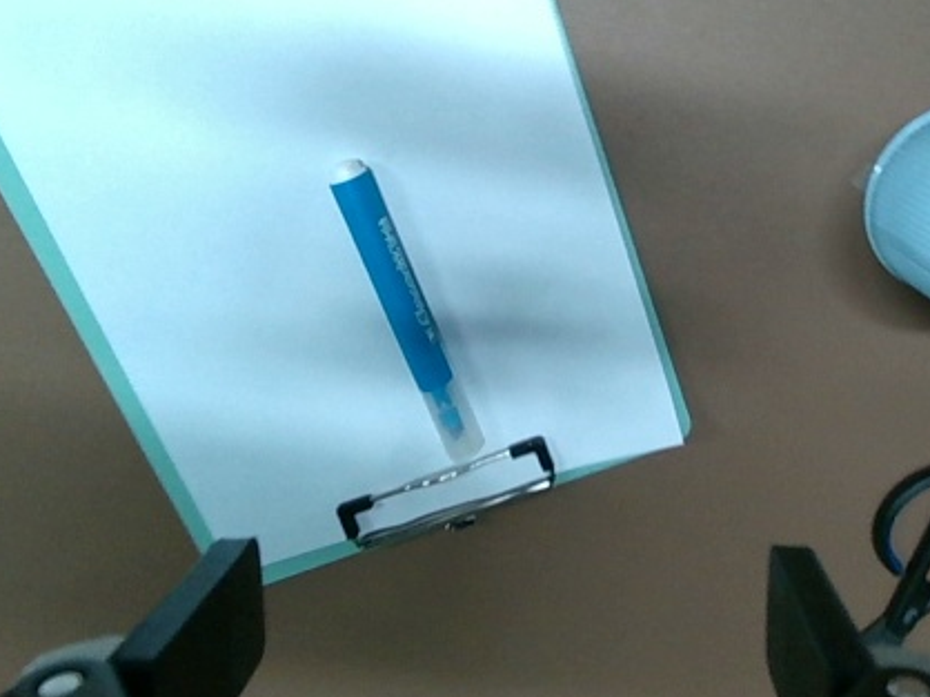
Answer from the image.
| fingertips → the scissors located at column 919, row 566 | 318 mm. |
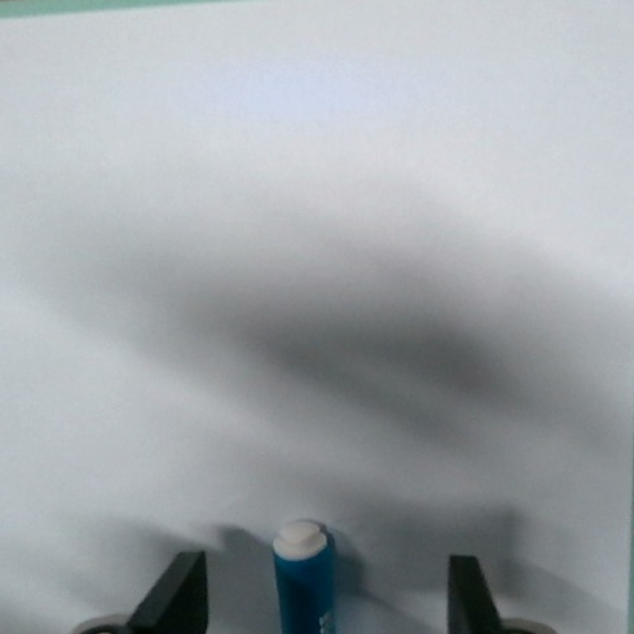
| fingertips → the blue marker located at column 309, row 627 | 15 mm. |
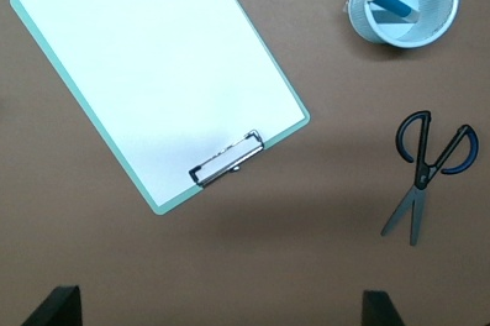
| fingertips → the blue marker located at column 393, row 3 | 382 mm. |
